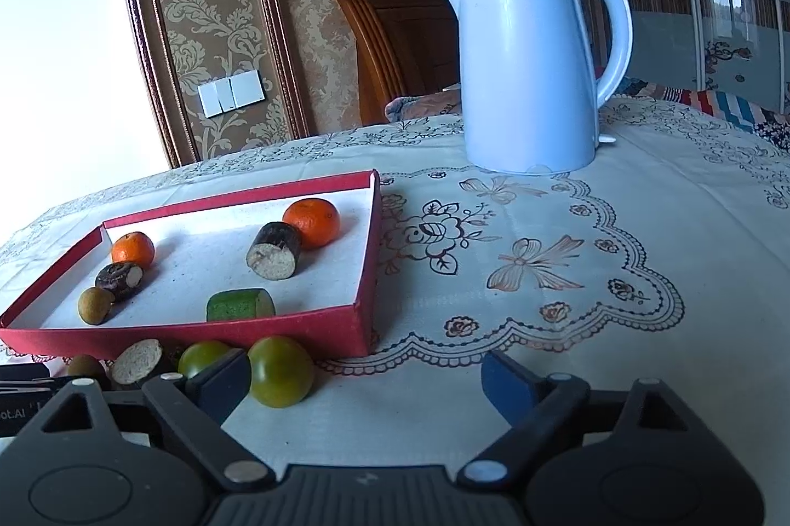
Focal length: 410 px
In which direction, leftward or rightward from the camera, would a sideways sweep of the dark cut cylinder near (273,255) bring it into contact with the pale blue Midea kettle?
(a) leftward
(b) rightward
b
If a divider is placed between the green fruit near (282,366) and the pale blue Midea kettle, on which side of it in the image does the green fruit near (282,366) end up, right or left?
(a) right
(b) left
b
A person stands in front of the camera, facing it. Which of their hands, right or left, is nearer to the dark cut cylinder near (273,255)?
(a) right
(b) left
a
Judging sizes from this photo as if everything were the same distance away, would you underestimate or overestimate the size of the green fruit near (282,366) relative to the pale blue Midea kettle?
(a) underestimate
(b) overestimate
b
